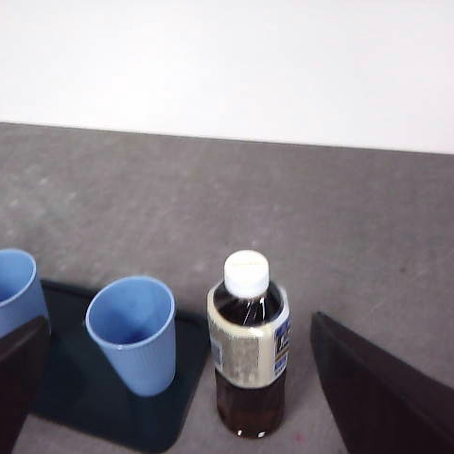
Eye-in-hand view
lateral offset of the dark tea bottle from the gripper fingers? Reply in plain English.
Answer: I need to move sideways to line up with the dark tea bottle, and the move is 1.9 inches to the right.
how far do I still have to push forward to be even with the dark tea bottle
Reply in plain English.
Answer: The dark tea bottle lies ahead of the gripper tips, along the gripper axis, by 5.7 inches.
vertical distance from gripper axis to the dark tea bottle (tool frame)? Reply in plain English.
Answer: Seen from the wrist camera, the dark tea bottle sits off the gripper axis vertically, at 4.6 inches down.
